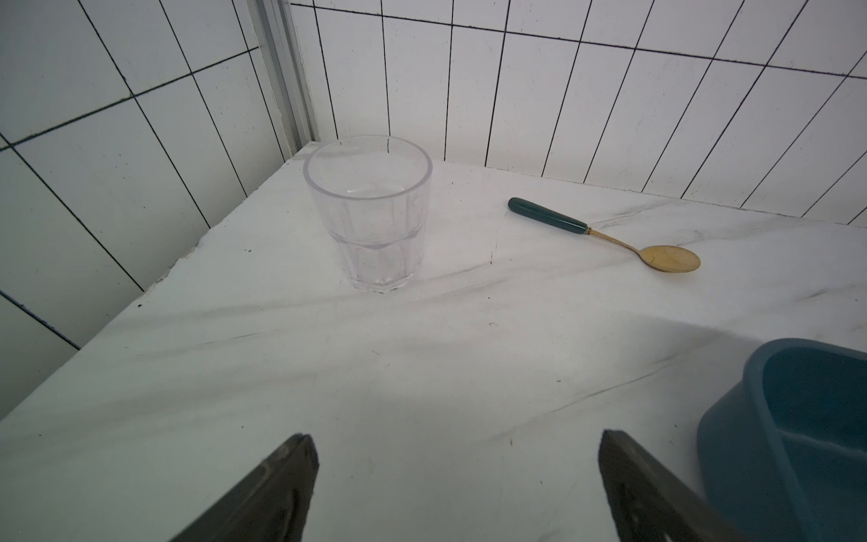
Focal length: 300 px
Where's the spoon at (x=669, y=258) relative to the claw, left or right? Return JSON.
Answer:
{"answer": "right"}
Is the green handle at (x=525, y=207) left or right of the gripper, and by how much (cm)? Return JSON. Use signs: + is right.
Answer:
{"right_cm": 8.4}
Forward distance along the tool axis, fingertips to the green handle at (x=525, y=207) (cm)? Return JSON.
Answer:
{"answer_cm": 25.9}
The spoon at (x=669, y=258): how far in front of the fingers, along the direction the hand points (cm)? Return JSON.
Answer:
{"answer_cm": 20.1}
